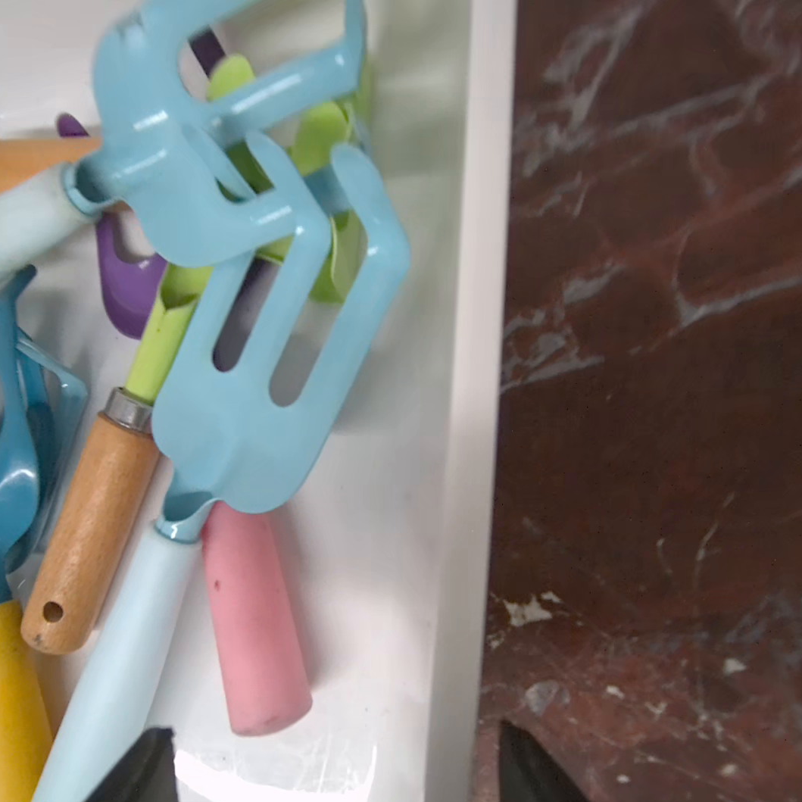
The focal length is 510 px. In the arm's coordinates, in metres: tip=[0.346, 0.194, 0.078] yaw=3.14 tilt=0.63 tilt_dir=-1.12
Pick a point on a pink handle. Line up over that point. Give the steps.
Pink handle: at (263, 667)
Going straight down, the gripper lands at: (397, 658)
Offset right in the picture ≈ -0.035 m
Offset up in the picture ≈ -0.001 m
Picture right, in the arm's axes = (cos(yaw), sin(yaw)) = (cos(3.14), sin(3.14)) = (-1.000, 0.002)
Picture up, in the arm's axes = (-sin(yaw), cos(yaw)) = (-0.002, -1.000)
Move = offset right · picture right + offset up · picture up = -0.035 · (-1.000, 0.002) + (-0.001) · (-0.002, -1.000) = (0.035, 0.001) m
Goal = tip + move = (0.346, 0.194) + (0.035, 0.001) = (0.381, 0.195) m
Length of the move = √(0.035² + 0.001²) = 0.035 m
Lined up already (within 0.02 m)? 0.035 ≥ 0.02, so no
